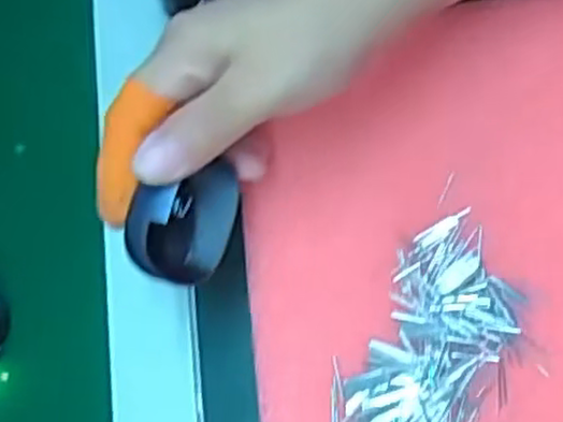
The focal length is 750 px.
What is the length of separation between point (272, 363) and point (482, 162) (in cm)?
13.9

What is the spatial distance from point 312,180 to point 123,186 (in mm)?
87

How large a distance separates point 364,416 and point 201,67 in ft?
0.548

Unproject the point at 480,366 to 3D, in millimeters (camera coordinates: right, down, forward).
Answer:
(91, 72, 334)

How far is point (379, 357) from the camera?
0.345m

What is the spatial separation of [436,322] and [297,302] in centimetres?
6.7

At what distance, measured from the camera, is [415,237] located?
35.7 cm

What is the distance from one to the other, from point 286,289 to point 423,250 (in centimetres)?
6.8

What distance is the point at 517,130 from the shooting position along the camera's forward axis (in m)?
0.355

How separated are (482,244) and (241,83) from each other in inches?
5.34

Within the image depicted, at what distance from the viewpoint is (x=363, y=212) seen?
14.26 inches

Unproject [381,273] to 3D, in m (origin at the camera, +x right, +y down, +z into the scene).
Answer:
(0.048, 0.030, 0.356)

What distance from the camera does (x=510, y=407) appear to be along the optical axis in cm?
32.6

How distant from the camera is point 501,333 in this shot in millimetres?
335

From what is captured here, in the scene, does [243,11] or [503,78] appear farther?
[503,78]

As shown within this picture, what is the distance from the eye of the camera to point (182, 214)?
0.314 metres

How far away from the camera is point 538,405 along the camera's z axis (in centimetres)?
32.3

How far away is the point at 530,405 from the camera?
0.324 meters

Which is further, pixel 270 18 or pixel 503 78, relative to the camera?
pixel 503 78

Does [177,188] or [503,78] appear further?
[503,78]

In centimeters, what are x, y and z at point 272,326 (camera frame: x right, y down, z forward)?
(-0.3, 5.5, 36.1)
